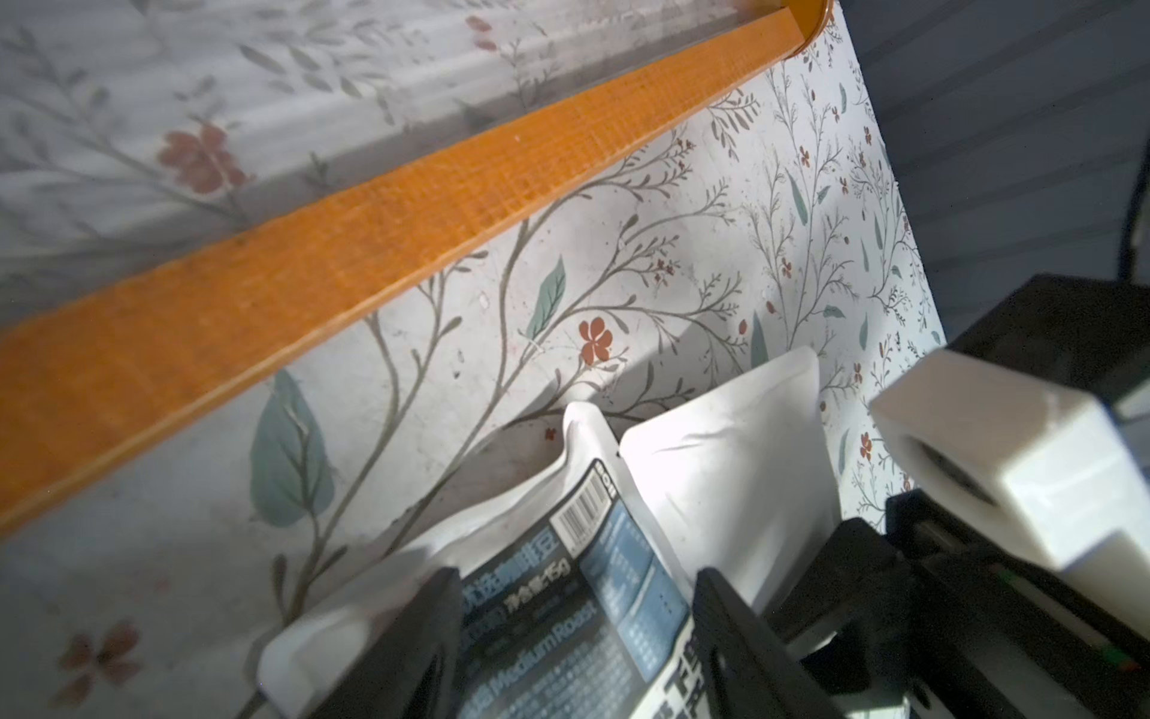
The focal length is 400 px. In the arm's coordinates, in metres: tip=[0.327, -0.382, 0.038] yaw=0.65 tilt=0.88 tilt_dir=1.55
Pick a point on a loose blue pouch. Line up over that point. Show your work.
Loose blue pouch: pixel (560, 628)
Where the gripper would land: (538, 570)
Offset right in the picture ≈ 0.007 m
Offset up in the picture ≈ -0.014 m
Picture right, in the arm's axes = (cos(yaw), sin(yaw)) = (cos(0.65), sin(0.65)) = (0.796, 0.605)
Picture up, in the arm's axes = (-sin(yaw), cos(yaw)) = (-0.605, 0.796)
Move = offset right × picture right + offset up × picture up = 0.007 × (0.796, 0.605) + (-0.014) × (-0.605, 0.796) = (0.014, -0.007) m
New position = tip + move = (0.327, -0.382) + (0.014, -0.007) = (0.341, -0.389) m
Distance to move = √(0.014² + (-0.007)²) = 0.016 m
Lined up to begin with (within 0.02 m)? 0.016 < 0.02, so yes
